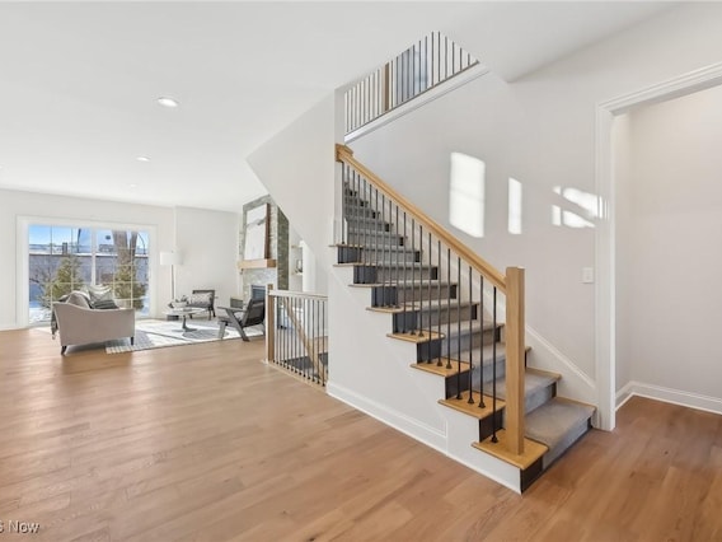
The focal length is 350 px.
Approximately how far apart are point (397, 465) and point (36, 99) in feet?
14.7

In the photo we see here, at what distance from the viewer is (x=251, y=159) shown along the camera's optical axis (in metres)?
4.79

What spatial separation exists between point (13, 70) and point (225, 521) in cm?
372

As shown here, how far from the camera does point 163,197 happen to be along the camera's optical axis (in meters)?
7.91

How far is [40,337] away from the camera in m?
6.20

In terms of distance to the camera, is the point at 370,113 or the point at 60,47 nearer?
the point at 60,47

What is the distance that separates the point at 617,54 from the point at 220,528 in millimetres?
3794

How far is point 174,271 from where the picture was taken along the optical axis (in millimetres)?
8964

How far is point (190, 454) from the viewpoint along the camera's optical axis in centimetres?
231

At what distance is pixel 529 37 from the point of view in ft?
8.27

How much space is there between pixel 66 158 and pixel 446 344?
19.2ft

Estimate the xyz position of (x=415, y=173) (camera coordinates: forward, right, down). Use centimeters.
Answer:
(410, 65, -115)

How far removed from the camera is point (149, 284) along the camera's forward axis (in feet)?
28.6

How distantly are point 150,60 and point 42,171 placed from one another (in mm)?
4592

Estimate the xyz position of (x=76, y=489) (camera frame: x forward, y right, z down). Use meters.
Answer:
(1.96, -1.54, 1.19)

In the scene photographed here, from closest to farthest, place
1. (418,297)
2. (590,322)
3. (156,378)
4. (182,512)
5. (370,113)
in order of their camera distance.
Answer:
(182,512), (590,322), (418,297), (156,378), (370,113)

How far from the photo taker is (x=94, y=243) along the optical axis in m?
8.14

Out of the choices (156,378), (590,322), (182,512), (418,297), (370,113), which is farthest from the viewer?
(370,113)

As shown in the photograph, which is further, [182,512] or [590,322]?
[590,322]

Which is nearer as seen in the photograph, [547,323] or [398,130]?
[547,323]

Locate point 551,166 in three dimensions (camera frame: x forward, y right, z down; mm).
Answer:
(2801, 1568, -861)

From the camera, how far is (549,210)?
281 centimetres

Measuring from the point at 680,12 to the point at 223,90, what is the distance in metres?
3.45
